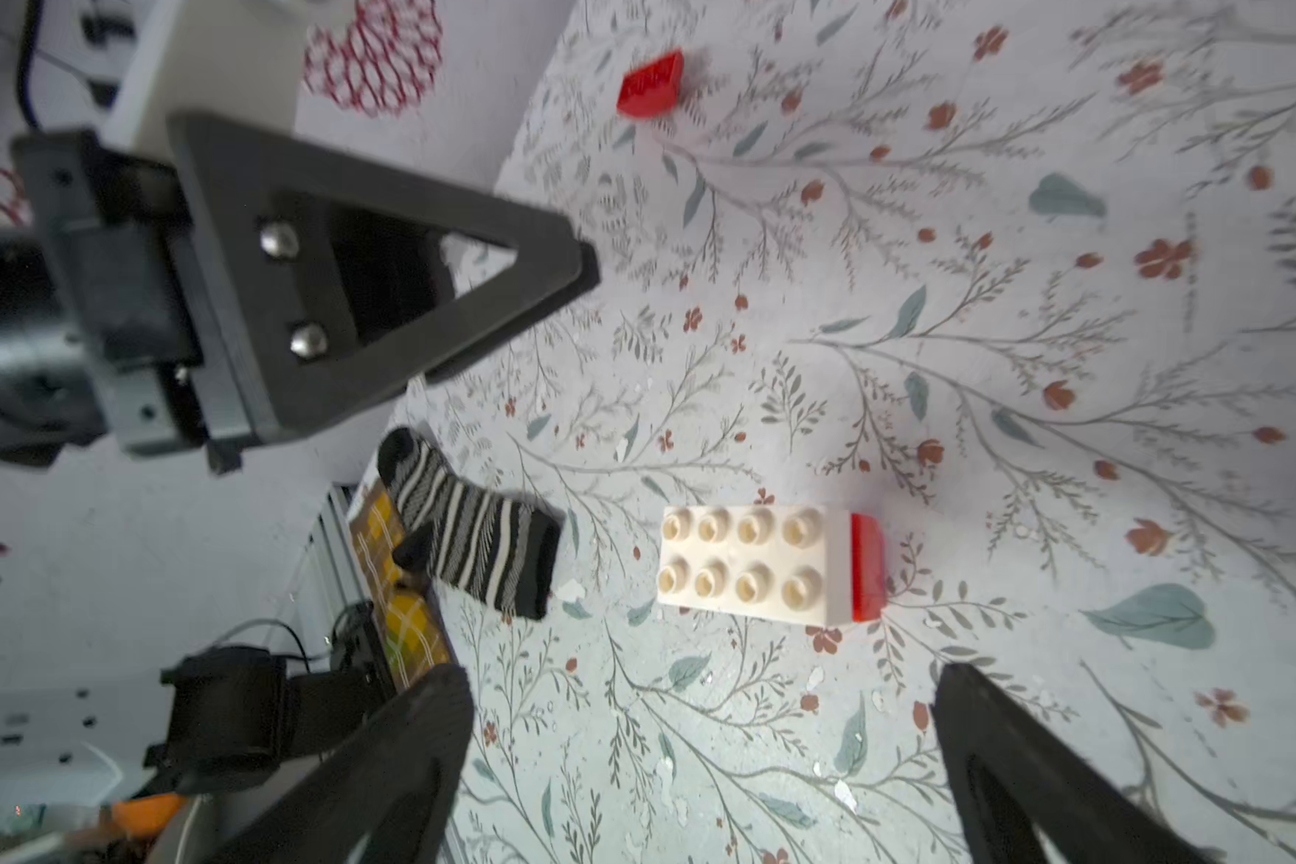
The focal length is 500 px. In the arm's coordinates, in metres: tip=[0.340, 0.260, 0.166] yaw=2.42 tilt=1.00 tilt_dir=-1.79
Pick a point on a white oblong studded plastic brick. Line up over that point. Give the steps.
White oblong studded plastic brick: at (754, 582)
Going straight down, the gripper lands at: (920, 653)
Offset right in the picture ≈ -0.017 m
Offset up in the picture ≈ 0.022 m
Picture right, in the arm's axes = (cos(yaw), sin(yaw)) = (cos(2.42), sin(2.42)) = (-0.751, 0.661)
Picture up, in the arm's axes = (-sin(yaw), cos(yaw)) = (-0.661, -0.751)
Move = offset right × picture right + offset up × picture up = -0.017 × (-0.751, 0.661) + 0.022 × (-0.661, -0.751) = (-0.002, -0.028) m
Target = tip + move = (0.340, 0.260) + (-0.002, -0.028) = (0.338, 0.232) m
Distance to move = √((-0.002)² + (-0.028)²) = 0.028 m
Lined up already (within 0.02 m)? 0.028 ≥ 0.02, so no
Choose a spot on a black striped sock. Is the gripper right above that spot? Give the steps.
Black striped sock: at (479, 539)
Going straight down, the gripper lands at: (920, 653)
Offset right in the picture ≈ -0.336 m
Offset up in the picture ≈ 0.065 m
Picture right, in the arm's axes = (cos(yaw), sin(yaw)) = (cos(2.42), sin(2.42)) = (-0.751, 0.661)
Picture up, in the arm's axes = (-sin(yaw), cos(yaw)) = (-0.661, -0.751)
Move = offset right × picture right + offset up × picture up = -0.336 × (-0.751, 0.661) + 0.065 × (-0.661, -0.751) = (0.209, -0.271) m
Target = tip + move = (0.340, 0.260) + (0.209, -0.271) = (0.549, -0.011) m
Distance to move = √(0.209² + (-0.271)²) = 0.342 m
Lined up (within 0.02 m)? 0.342 ≥ 0.02, so no
